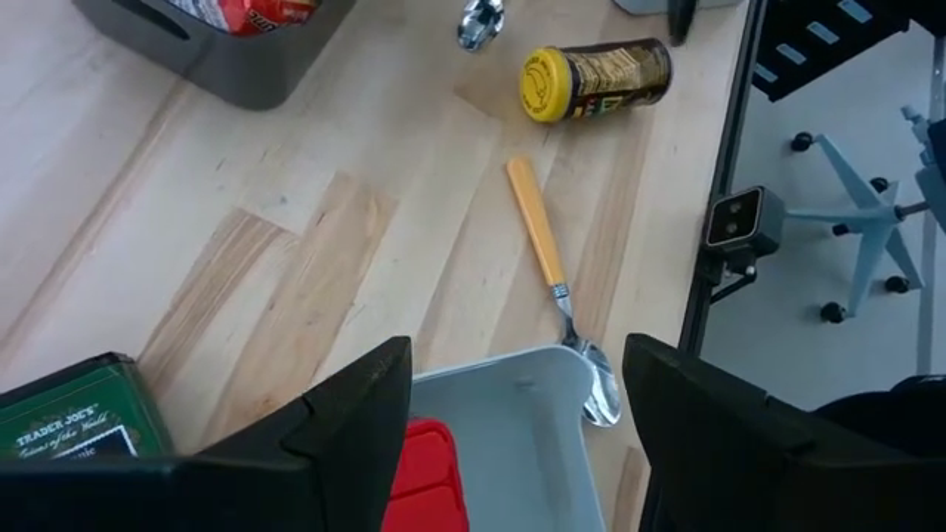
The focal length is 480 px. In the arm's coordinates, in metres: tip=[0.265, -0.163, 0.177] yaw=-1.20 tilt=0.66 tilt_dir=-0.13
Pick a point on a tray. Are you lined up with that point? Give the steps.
Tray: at (518, 407)
Spot straight below the gripper: (384, 368)
Gap right in the image ≈ 0.085 m
Gap up in the image ≈ -0.023 m
Image right, in the arm's axes = (cos(yaw), sin(yaw)) = (cos(-1.20), sin(-1.20)) = (0.362, -0.932)
Image up, in the arm's axes = (-sin(yaw), cos(yaw)) = (0.932, 0.362)
Move = gap right × image right + gap up × image up = 0.085 × (0.362, -0.932) + (-0.023) × (0.932, 0.362) = (0.009, -0.088) m
Target = tip + move = (0.265, -0.163) + (0.009, -0.088) = (0.274, -0.251) m
Distance to move = √(0.009² + (-0.088)²) = 0.088 m
Lined up (within 0.02 m)? 0.088 ≥ 0.02, so no
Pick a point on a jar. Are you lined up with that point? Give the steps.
Jar: at (594, 77)
Spot straight below the gripper: (384, 368)
Gap right in the image ≈ 0.128 m
Gap up in the image ≈ 0.195 m
Image right, in the arm's axes = (cos(yaw), sin(yaw)) = (cos(-1.20), sin(-1.20)) = (0.362, -0.932)
Image up, in the arm's axes = (-sin(yaw), cos(yaw)) = (0.932, 0.362)
Move = gap right × image right + gap up × image up = 0.128 × (0.362, -0.932) + 0.195 × (0.932, 0.362) = (0.228, -0.049) m
Target = tip + move = (0.265, -0.163) + (0.228, -0.049) = (0.493, -0.212) m
Distance to move = √(0.228² + (-0.049)²) = 0.233 m
Lined up (within 0.02 m)? 0.233 ≥ 0.02, so no
